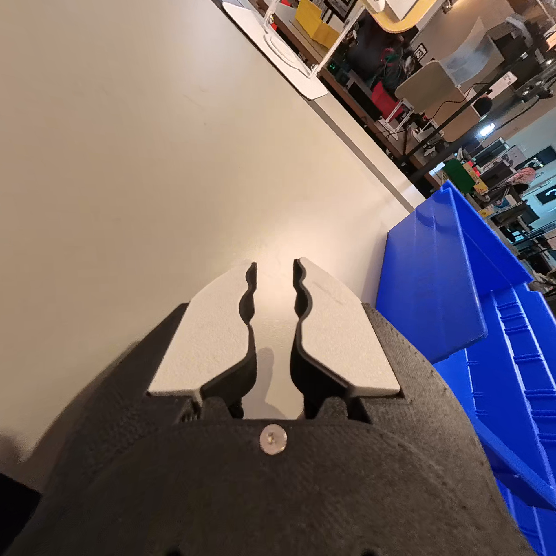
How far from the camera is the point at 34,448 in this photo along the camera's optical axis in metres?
0.094

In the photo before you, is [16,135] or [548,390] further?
[548,390]

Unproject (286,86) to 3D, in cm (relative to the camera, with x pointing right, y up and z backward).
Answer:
(1.6, 35.0, -42.7)

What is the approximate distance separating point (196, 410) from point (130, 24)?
387 mm

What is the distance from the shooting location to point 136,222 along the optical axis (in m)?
0.159

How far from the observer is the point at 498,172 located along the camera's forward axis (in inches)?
115.26

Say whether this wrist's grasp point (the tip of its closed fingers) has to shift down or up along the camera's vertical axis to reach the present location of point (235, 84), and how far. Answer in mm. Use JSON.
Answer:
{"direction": "up", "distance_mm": 259}

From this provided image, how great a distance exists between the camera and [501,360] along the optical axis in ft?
0.994

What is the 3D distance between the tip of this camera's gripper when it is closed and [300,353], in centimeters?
7.8

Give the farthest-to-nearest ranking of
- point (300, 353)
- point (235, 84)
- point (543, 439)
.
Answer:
point (235, 84)
point (543, 439)
point (300, 353)

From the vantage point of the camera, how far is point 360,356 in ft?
0.238

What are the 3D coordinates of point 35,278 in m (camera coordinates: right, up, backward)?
(-0.122, 0.000, -0.117)

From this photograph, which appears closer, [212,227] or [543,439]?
[212,227]

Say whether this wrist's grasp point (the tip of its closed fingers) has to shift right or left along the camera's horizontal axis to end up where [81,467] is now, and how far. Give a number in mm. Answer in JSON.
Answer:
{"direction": "left", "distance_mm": 40}

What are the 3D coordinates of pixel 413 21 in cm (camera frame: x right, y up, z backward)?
(24.1, 45.8, -41.7)

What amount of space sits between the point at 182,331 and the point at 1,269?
4.19 inches

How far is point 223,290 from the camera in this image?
102 millimetres

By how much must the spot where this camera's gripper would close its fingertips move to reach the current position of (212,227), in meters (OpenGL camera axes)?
(-0.053, 0.033, -0.049)

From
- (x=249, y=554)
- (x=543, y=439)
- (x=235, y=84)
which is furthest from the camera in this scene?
(x=235, y=84)

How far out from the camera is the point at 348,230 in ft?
1.048

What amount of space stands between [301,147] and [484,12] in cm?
739.6

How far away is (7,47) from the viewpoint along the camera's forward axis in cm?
16.3

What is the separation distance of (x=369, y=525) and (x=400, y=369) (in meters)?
0.039

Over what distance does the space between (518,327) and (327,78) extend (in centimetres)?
163.4

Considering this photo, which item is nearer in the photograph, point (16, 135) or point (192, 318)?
point (192, 318)

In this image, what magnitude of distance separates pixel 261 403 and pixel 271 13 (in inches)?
27.74

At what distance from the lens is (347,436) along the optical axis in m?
0.050
